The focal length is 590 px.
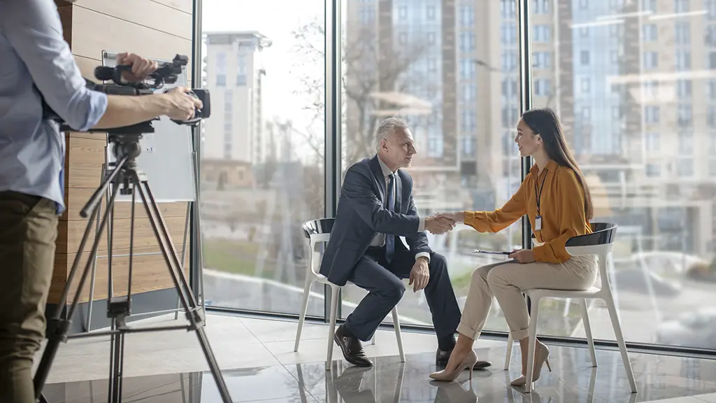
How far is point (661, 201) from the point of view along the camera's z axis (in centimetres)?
346

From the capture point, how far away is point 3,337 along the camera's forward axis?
134cm

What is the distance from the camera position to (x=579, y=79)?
362 centimetres

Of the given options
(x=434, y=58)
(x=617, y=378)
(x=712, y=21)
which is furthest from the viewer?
(x=434, y=58)

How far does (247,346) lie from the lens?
349cm

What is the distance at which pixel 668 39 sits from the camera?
11.3ft

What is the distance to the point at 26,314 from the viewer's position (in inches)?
53.7

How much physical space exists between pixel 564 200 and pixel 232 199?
2731 mm

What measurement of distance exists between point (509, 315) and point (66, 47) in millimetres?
2043

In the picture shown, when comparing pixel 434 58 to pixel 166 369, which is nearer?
pixel 166 369

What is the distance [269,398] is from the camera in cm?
250

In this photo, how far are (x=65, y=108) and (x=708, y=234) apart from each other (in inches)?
131

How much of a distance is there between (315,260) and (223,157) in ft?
5.54

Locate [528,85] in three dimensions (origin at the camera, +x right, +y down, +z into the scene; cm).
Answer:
(107, -73, 372)

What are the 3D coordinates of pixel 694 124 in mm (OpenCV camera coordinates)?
(1922, -437, 3375)

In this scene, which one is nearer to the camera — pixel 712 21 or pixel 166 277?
pixel 712 21

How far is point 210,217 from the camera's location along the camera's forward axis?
15.4ft

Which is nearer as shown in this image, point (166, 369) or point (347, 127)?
point (166, 369)

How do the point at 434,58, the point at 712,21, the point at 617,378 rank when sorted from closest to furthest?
1. the point at 617,378
2. the point at 712,21
3. the point at 434,58

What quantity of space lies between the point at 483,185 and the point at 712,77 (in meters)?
1.42

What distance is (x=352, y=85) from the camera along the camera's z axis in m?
4.23

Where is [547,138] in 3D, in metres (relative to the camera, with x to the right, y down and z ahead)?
(0.90, -0.30, 2.79)

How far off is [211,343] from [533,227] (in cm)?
201
